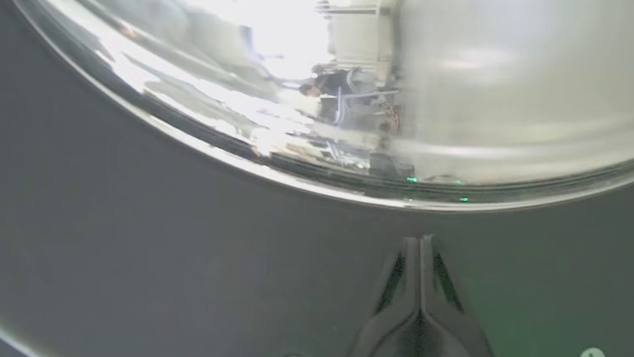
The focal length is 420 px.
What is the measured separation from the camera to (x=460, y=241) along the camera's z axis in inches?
5.02

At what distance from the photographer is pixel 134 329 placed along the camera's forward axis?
0.414 feet

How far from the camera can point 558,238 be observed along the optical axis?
0.12 meters

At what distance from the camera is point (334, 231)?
0.13 m

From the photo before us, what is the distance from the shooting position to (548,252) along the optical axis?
0.12m

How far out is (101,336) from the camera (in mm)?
127

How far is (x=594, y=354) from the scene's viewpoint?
0.358 ft

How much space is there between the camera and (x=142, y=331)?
0.13 m
